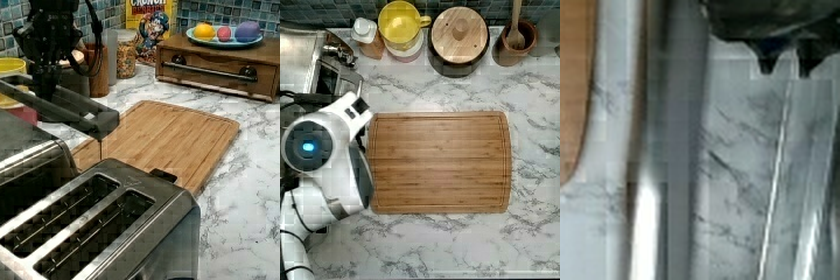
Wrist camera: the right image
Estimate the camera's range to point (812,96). ~36.6 cm
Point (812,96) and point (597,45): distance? ~10.0 cm
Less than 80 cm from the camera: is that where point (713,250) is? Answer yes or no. yes
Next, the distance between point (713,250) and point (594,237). ~5.6 cm
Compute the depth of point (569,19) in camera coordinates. ~34.2 cm
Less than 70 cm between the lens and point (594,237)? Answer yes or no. yes
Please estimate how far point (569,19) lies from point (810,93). ~11.4 cm
